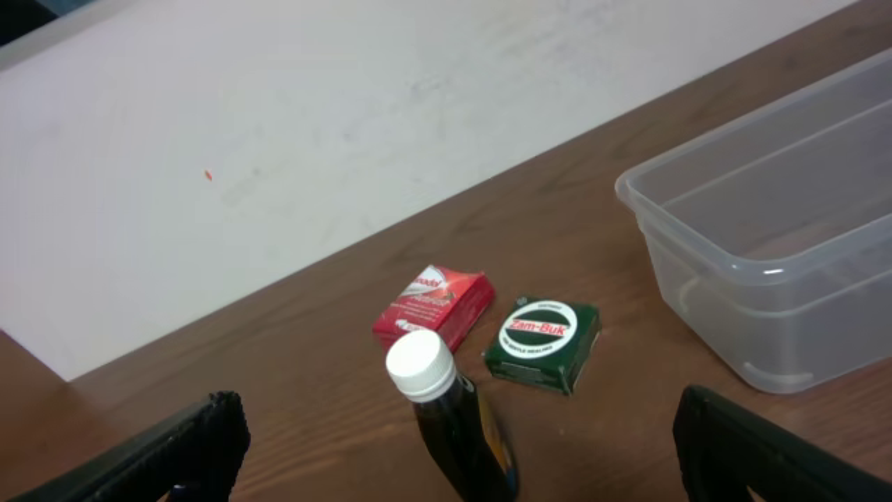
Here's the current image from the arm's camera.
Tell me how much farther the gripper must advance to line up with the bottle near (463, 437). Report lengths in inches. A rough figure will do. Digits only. 3
